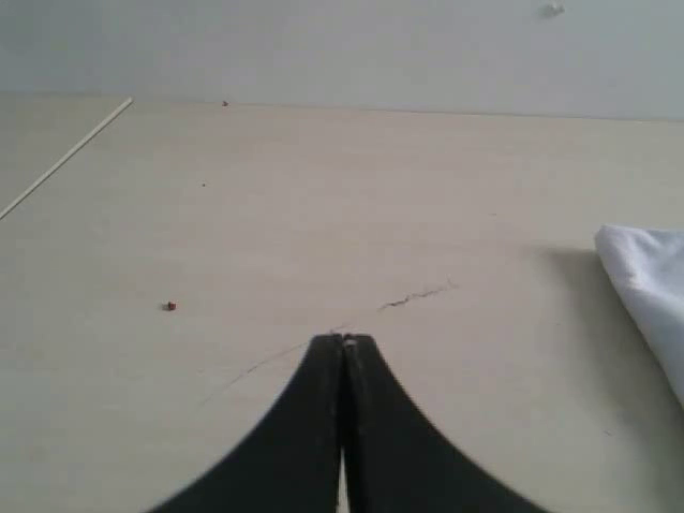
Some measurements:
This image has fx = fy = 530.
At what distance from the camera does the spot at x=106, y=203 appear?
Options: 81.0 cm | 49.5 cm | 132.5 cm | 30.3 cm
49.5 cm
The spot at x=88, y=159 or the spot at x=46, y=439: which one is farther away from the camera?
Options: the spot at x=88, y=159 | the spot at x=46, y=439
the spot at x=88, y=159
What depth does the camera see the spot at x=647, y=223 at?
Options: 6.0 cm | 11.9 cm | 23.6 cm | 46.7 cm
46.7 cm
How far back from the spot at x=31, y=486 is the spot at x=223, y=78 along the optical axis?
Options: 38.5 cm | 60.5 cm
38.5 cm
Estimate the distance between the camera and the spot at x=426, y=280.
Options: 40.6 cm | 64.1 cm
40.6 cm
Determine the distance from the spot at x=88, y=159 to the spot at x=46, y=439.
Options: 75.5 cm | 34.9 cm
34.9 cm
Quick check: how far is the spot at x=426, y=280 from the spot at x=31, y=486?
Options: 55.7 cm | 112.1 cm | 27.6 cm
27.6 cm
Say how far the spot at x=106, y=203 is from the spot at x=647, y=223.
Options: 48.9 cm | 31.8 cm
48.9 cm
